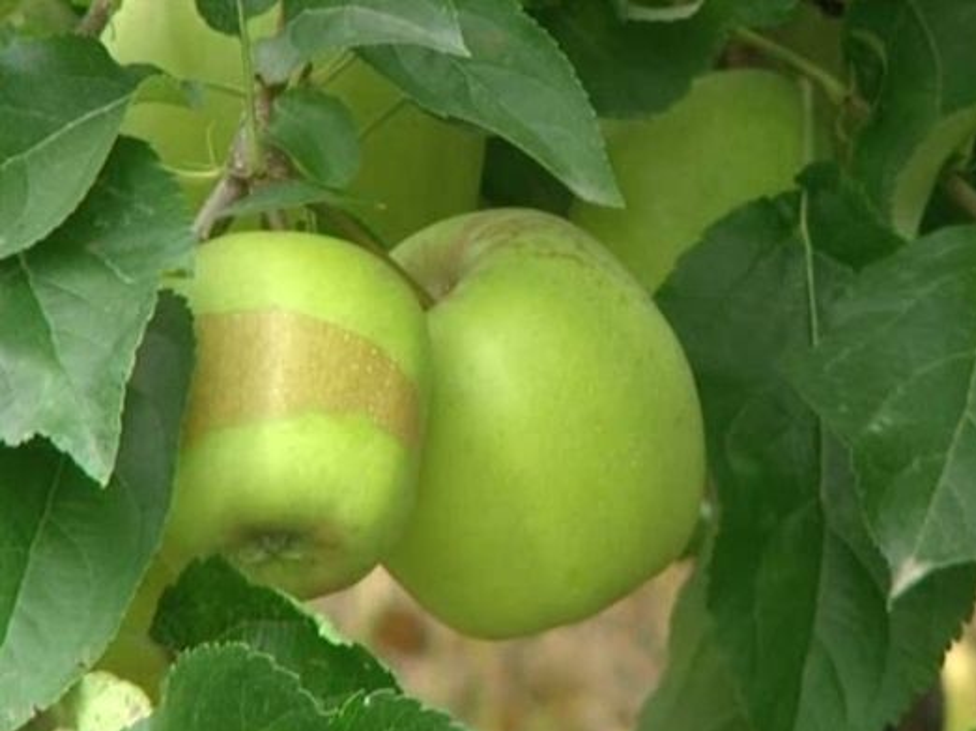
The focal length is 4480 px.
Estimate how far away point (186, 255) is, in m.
0.740
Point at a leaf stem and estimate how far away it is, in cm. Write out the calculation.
Pixel: (808, 270)
Edge pixels: (803, 193), (816, 346)
Size in pixels = √((816 - 803)² + (346 - 193)²) = 154 px
Physical size ≈ 3.0 cm
Distance = focal length · physical size / size in pixels = 4480 · 3.0 / 154 = 87.3 cm
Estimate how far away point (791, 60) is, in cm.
91.5
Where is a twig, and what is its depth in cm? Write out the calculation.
Pixel: (242, 169)
Edge pixels: (200, 240), (279, 88)
Size in pixels = √((279 - 200)² + (240 - 88)²) = 171 px
Physical size ≈ 3.0 cm
Distance = focal length · physical size / size in pixels = 4480 · 3.0 / 171 = 78.6 cm
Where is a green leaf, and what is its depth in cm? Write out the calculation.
Pixel: (264, 630)
Edge pixels: (165, 591), (397, 688)
Size in pixels = √((397 - 165)² + (688 - 591)²) = 251 px
Physical size ≈ 4.3 cm
Distance = focal length · physical size / size in pixels = 4480 · 4.3 / 251 = 76.7 cm
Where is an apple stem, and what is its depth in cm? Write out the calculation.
Pixel: (371, 245)
Edge pixels: (322, 204), (434, 303)
Size in pixels = √((434 - 322)² + (303 - 204)²) = 149 px
Physical size ≈ 2.7 cm
Distance = focal length · physical size / size in pixels = 4480 · 2.7 / 149 = 81.2 cm
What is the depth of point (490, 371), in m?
0.784
